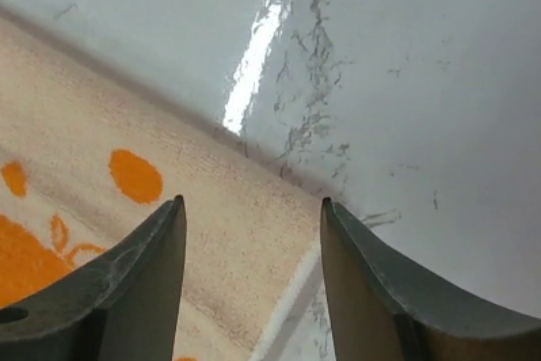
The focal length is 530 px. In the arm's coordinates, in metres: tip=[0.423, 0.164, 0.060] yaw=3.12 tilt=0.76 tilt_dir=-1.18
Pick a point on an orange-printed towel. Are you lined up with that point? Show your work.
Orange-printed towel: at (3, 162)
Spot straight below the gripper: (300, 175)
Error right in the picture ≈ -0.146 m
Error up in the picture ≈ -0.007 m (measured in the arm's xy plane; from this camera angle, the point appears above the landing spot)
Picture right, in the arm's axes = (cos(yaw), sin(yaw)) = (cos(3.12), sin(3.12)) = (-1.000, 0.022)
Picture up, in the arm's axes = (-sin(yaw), cos(yaw)) = (-0.022, -1.000)
Move = error right * picture right + error up * picture up = -0.146 * (-1.000, 0.022) + (-0.007) * (-0.022, -1.000) = (0.146, 0.004) m
Target = tip + move = (0.423, 0.164) + (0.146, 0.004) = (0.569, 0.168) m
Length of the move = sqrt(0.146^2 + 0.004^2) = 0.146 m
Lined up (within 0.02 m)? 0.146 >= 0.02, so no
